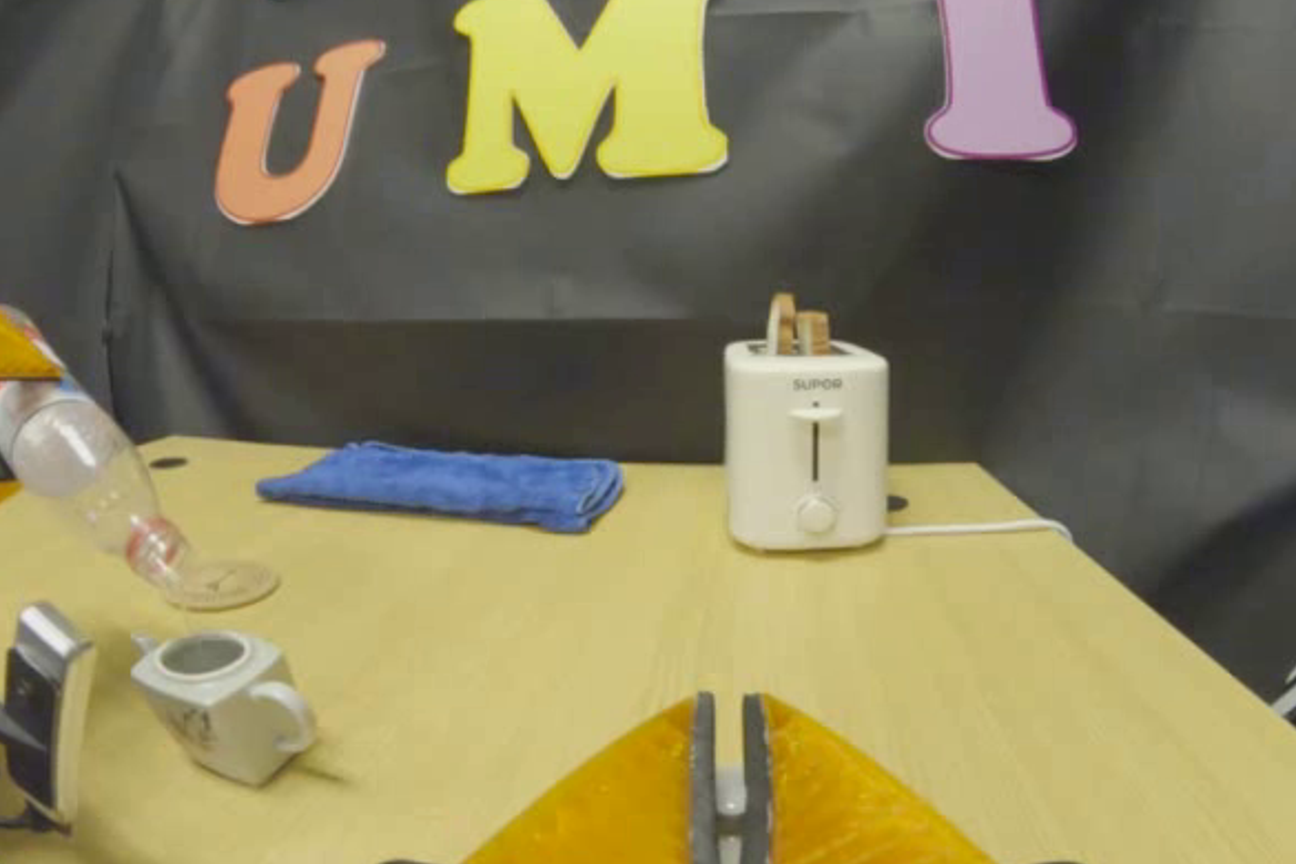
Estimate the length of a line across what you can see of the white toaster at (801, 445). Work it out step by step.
Physical span ≈ 11.4 cm
Opposite edges: (727, 445), (885, 445)
Apparent span = 885 - 727 = 158 px
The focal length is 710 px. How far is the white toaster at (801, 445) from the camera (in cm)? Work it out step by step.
Distance = focal length · physical span / apparent span = 710 · 11.4 / 158 = 51.2 cm
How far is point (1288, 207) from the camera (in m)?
0.533
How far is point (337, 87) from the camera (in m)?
0.766
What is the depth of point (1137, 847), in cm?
16.8
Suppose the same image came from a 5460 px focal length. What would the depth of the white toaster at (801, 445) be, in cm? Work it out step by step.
Distance = focal length · physical span / apparent span = 5460 · 11.4 / 158 = 393.9 cm
